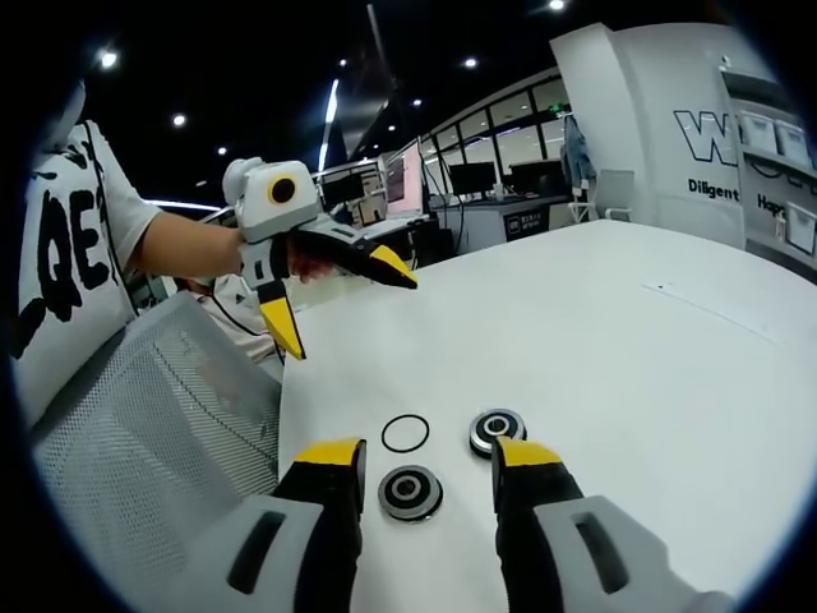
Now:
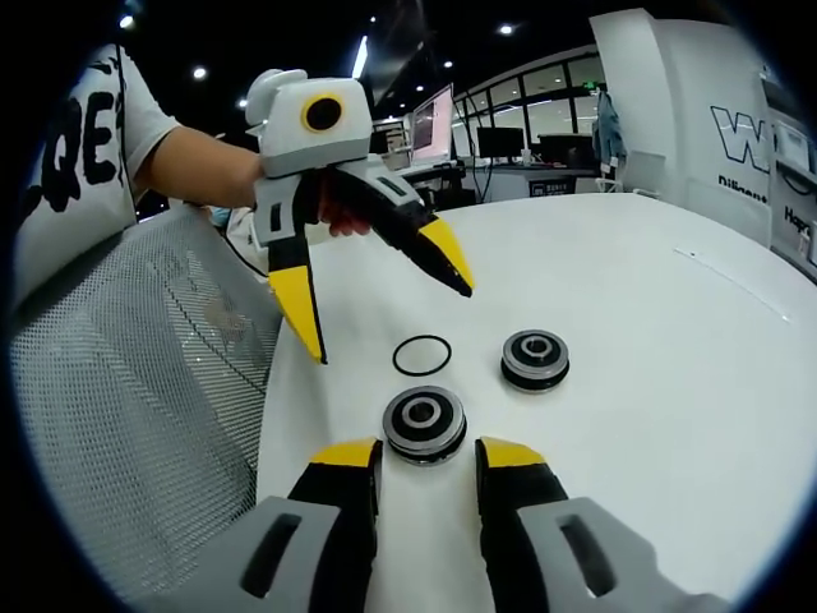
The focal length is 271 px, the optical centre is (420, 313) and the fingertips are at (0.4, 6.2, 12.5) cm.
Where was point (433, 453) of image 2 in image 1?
[418, 516]
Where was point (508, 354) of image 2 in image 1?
[474, 434]
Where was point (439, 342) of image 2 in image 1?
[419, 421]
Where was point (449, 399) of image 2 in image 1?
[428, 476]
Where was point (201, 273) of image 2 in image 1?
[203, 357]
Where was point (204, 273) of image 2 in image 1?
[206, 357]
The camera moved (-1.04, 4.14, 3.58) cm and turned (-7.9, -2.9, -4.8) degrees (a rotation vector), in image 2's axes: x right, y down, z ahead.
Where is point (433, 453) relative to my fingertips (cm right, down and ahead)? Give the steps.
Same point in image 1: (418, 516)
Lens distortion: too large to triangulate
Depth by eye ≈ 11.4 cm
Right of the camera ≈ 0.6 cm
Down from the camera ≈ 6.5 cm
Offset = (right, down, depth) − fingertips = (0.6, 6.5, 11.4) − (0.4, 6.2, 12.5) = (0.2, 0.3, -1.1) cm
Between the fingers? yes
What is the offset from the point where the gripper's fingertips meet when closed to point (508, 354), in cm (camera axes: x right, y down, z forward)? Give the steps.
Same point in image 1: (474, 434)
Lens distortion: too large to triangulate
Depth by eye ≈ 15.3 cm
Right of the camera ≈ 5.2 cm
Down from the camera ≈ 2.4 cm
Offset = (right, down, depth) − fingertips = (5.2, 2.4, 15.3) − (0.4, 6.2, 12.5) = (4.8, -3.8, 2.8) cm
Between the fingers? no
